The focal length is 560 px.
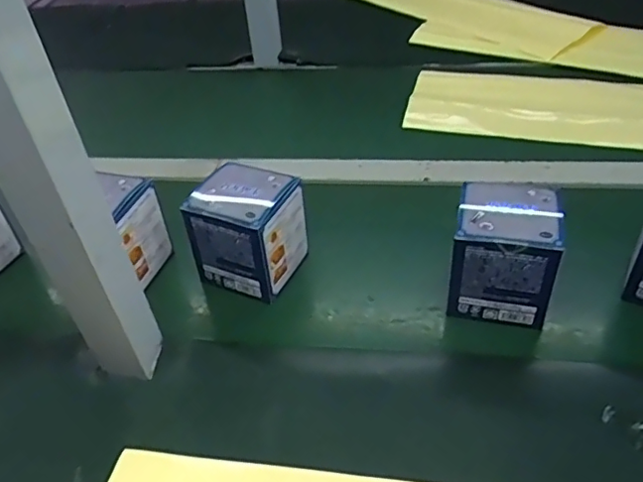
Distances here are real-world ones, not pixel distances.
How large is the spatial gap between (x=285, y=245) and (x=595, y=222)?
0.42m

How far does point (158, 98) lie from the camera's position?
977 millimetres

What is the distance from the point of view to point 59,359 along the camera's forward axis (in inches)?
18.59

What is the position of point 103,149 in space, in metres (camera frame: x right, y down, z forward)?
(-0.406, -0.171, 1.041)

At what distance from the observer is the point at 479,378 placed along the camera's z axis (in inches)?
17.71

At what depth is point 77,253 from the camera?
364 mm

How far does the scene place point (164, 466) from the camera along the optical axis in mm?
397

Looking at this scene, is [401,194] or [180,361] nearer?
[180,361]

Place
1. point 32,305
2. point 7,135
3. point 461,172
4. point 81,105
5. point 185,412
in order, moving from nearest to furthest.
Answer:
point 7,135 < point 185,412 < point 32,305 < point 461,172 < point 81,105

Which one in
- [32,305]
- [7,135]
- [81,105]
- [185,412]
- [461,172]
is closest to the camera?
[7,135]

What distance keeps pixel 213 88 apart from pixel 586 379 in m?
0.74

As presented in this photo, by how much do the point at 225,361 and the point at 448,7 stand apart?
2.995ft

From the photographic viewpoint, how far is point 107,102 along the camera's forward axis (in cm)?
99.1

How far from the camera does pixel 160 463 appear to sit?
39.9 centimetres

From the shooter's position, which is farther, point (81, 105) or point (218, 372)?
point (81, 105)

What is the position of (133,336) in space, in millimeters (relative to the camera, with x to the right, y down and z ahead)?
(-146, 74, 433)

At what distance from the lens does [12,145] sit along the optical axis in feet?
1.03

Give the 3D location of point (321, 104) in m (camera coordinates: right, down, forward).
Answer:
(-0.001, -0.224, 0.915)

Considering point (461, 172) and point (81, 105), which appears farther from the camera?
point (81, 105)

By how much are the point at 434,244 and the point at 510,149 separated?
184mm

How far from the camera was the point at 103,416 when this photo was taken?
448 mm

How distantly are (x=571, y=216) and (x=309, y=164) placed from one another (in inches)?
13.30

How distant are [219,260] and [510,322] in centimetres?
26.5
